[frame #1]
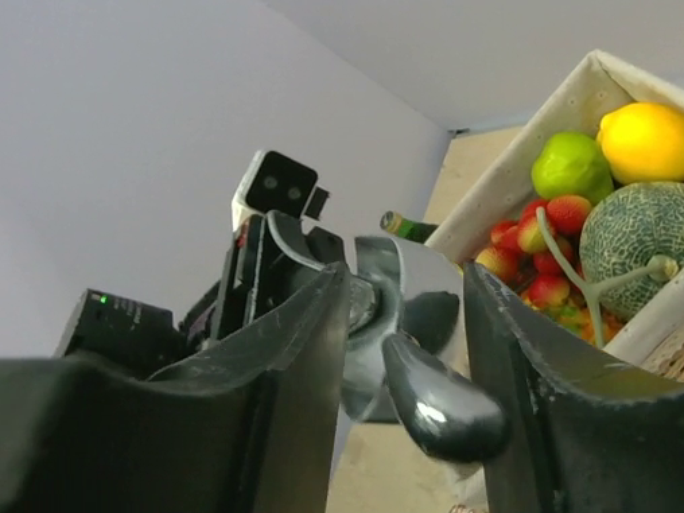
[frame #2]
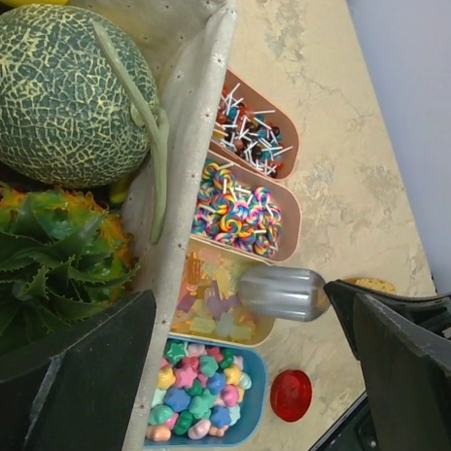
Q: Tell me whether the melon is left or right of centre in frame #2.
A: Left
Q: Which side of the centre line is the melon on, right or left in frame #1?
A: Right
